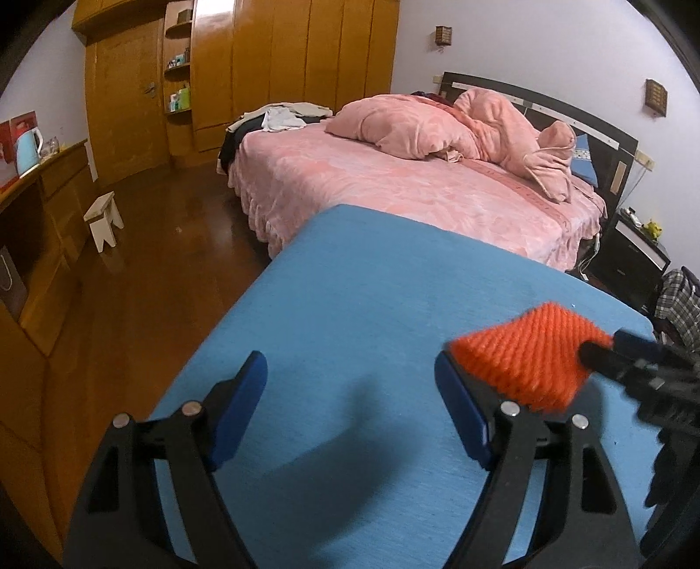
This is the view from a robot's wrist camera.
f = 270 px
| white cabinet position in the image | not in the image |
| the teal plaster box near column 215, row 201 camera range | no teal plaster box in view |
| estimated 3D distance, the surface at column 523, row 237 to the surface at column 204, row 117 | 109in |
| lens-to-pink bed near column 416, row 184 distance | 24in |
